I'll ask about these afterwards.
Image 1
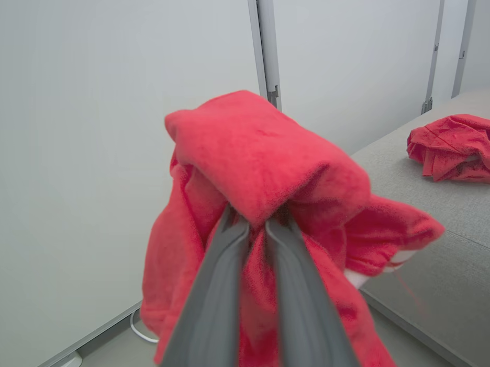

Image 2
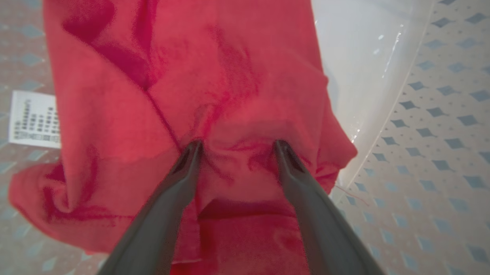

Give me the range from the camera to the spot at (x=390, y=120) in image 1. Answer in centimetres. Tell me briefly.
119.2 cm, roughly.
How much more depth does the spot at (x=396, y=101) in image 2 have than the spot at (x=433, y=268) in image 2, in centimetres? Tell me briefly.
That's about 3.6 cm.
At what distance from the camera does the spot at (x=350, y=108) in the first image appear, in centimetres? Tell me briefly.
Its depth is about 97.6 cm.
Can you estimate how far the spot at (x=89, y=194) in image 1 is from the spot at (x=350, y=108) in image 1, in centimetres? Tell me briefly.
The distance is about 91.3 cm.
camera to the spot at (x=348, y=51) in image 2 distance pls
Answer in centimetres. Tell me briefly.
That's 12.7 cm.
